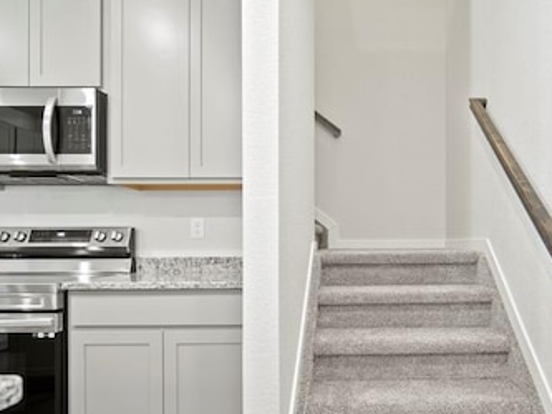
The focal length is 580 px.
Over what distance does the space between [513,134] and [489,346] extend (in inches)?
37.0

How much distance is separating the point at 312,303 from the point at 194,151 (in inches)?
39.1

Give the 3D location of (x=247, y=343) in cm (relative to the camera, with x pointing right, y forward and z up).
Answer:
(-8, 181, -43)

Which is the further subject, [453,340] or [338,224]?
[338,224]

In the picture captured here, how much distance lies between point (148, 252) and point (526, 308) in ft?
6.62

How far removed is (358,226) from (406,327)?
1.74 metres

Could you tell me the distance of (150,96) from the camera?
3047 millimetres

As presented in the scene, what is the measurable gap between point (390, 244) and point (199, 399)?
2161mm

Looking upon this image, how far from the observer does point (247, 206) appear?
183 centimetres

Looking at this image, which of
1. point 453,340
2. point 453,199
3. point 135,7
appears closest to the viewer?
point 453,340

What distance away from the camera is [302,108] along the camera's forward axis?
2524 millimetres

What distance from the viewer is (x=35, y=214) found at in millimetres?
3374

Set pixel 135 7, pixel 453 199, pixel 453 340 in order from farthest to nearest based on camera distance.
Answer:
pixel 453 199
pixel 135 7
pixel 453 340

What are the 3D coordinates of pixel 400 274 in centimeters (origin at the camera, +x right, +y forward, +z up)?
(66, 298, -36)

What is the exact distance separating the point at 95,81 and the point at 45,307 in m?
1.15

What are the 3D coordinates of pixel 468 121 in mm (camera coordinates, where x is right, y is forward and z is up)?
(1130, 3318, 502)

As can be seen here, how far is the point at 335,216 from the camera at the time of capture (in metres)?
4.36

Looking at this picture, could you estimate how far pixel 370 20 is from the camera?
170 inches

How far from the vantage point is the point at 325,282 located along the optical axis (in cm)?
304

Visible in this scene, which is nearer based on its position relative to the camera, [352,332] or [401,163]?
[352,332]

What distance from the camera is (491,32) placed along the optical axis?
2855 millimetres

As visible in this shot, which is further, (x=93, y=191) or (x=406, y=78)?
(x=406, y=78)

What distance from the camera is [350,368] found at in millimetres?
2416
